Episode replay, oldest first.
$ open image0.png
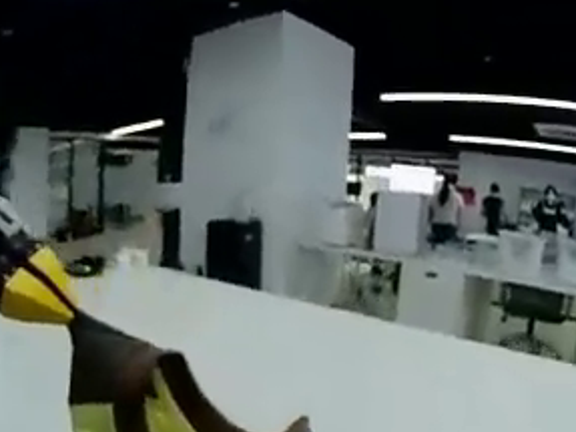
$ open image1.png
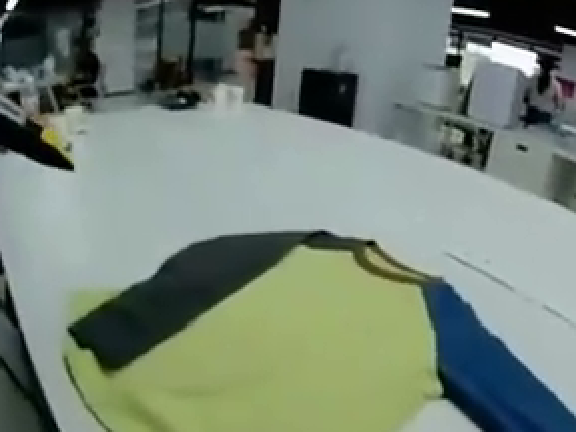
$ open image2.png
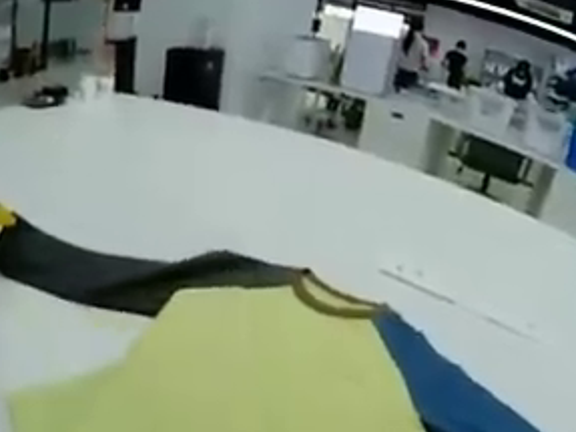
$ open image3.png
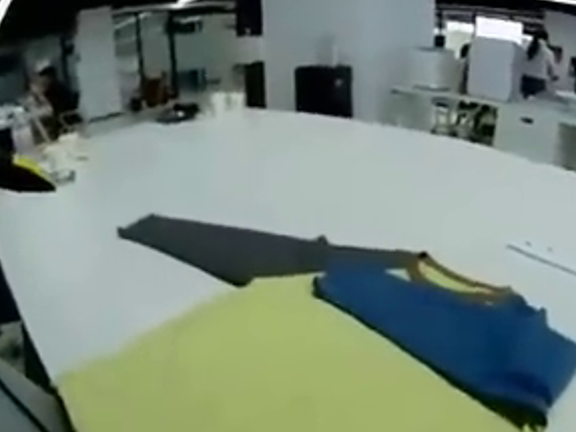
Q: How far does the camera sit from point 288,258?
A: Along the camera's viewing axis, point 288,258 is 0.55 m out.
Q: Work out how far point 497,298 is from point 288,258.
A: Measured in 3D, the distance from point 497,298 to point 288,258 is 0.26 m.
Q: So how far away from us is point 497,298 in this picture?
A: As far as I can tell, point 497,298 is 0.43 m from the camera.
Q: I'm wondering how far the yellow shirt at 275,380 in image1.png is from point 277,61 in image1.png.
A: Measured in 3D, the distance from point 277,61 in image1.png to the yellow shirt at 275,380 in image1.png is 3.54 m.
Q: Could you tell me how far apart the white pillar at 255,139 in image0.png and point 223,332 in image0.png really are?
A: A straight line from the white pillar at 255,139 in image0.png to point 223,332 in image0.png would be 2.31 m long.
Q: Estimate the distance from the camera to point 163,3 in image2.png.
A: The distance from the camera to point 163,3 in image2.png is 2.98 m.
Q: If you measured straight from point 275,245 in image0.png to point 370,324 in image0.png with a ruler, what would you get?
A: The distance separating point 275,245 in image0.png and point 370,324 in image0.png is roughly 2.00 m.
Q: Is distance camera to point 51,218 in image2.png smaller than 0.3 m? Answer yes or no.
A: No.
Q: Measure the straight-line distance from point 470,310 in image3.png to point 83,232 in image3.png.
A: The distance from point 470,310 in image3.png to point 83,232 in image3.png is 0.62 m.
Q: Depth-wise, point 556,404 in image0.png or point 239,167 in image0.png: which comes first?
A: When point 556,404 in image0.png and point 239,167 in image0.png are compared by distance to the camera, the closer is point 556,404 in image0.png.
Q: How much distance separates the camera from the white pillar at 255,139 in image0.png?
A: As far as I can tell, the white pillar at 255,139 in image0.png is 3.17 m from the camera.
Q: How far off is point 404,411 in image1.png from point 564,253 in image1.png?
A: The distance of point 564,253 in image1.png from point 404,411 in image1.png is about 0.57 m.
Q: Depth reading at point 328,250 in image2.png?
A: The picture puts point 328,250 in image2.png at a depth of 0.67 m.
